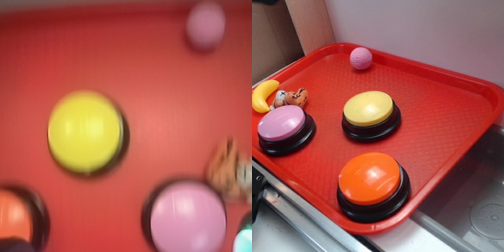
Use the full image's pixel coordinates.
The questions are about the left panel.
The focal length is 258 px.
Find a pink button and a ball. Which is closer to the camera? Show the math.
Pink button: pixel (187, 222), depth ≈ 23.7 cm
Ball: pixel (206, 25), depth ≈ 27.1 cm
Compare the depths: 23.7 < 27.1
Closer: pink button
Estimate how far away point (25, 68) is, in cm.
29.2
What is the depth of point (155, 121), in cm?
28.6
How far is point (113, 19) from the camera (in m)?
0.299
